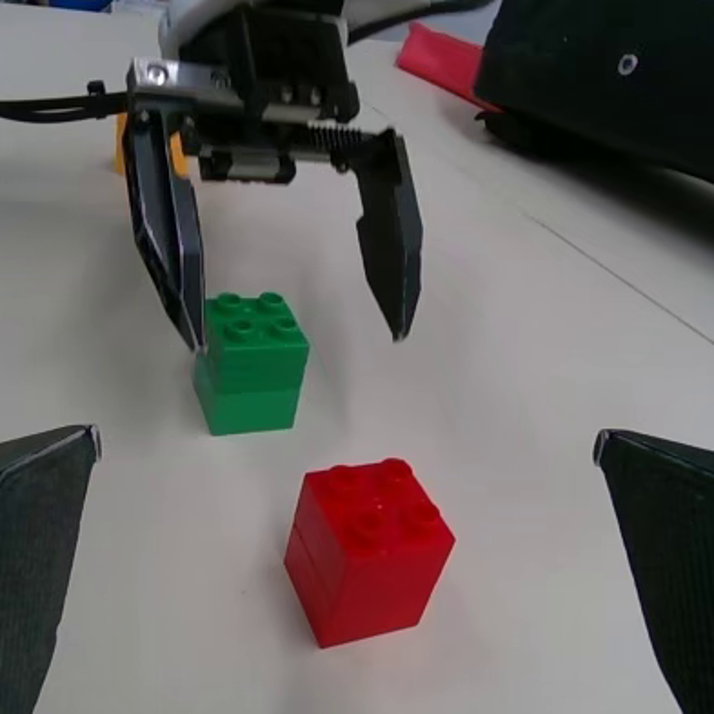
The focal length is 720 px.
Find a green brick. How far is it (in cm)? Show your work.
Position in the image: (253, 358)
Edge pixels: (209, 344), (307, 338)
Size in the image = √((307 - 209)² + (344 - 338)²) = 98 px
Actual size ≈ 3.2 cm
Distance = focal length · actual size / size in the image = 720 · 3.2 / 98 = 23.5 cm
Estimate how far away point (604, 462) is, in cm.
10.0
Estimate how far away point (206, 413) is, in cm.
25.1
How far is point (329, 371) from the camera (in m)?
0.288
